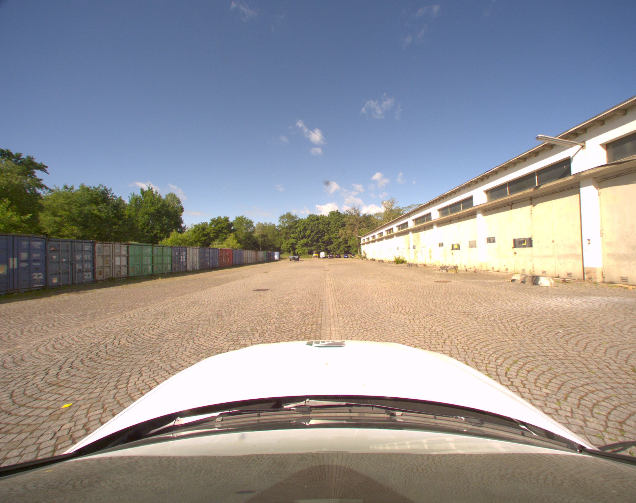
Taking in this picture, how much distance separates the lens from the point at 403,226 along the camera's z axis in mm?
29680

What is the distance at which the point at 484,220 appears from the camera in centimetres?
1444

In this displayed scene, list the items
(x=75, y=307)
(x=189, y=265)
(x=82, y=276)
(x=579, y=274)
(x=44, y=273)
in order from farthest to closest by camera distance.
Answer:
(x=189, y=265)
(x=82, y=276)
(x=44, y=273)
(x=579, y=274)
(x=75, y=307)

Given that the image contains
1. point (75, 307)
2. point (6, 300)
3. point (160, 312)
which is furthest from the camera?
point (6, 300)

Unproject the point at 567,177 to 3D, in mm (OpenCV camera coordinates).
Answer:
(9296, -2718, 9026)

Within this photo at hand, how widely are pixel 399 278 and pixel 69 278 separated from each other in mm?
17910

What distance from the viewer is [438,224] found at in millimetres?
20294

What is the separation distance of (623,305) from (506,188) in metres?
9.34

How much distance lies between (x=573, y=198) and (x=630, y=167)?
186cm

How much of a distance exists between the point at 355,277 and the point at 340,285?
3228 mm

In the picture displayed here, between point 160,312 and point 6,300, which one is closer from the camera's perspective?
point 160,312

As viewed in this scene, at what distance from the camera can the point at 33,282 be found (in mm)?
11227

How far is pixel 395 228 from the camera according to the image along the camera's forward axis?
32248mm

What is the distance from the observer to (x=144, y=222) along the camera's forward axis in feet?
149

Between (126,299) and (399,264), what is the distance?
2309cm

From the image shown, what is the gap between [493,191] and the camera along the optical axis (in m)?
13.8

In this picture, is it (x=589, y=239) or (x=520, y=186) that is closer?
(x=589, y=239)

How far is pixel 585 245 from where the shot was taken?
8776mm

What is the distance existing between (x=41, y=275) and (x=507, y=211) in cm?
2373

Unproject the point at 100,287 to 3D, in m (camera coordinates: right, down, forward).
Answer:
(-12.93, 2.14, 13.85)

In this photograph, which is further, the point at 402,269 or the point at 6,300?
the point at 402,269

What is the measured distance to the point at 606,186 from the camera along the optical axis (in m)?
8.17

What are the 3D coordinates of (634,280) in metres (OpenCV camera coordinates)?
(9.85, 0.95, 7.52)
